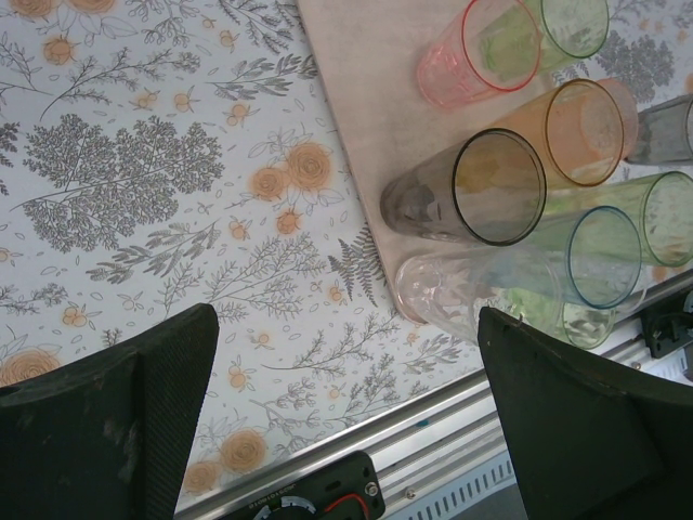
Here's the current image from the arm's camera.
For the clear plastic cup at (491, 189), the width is 2.9 inches.
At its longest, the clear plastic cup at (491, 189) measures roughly 5.0 inches.
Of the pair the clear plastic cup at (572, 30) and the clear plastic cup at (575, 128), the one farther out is the clear plastic cup at (572, 30).
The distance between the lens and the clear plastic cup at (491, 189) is 14.1 inches.
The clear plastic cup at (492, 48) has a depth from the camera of 17.4 inches.
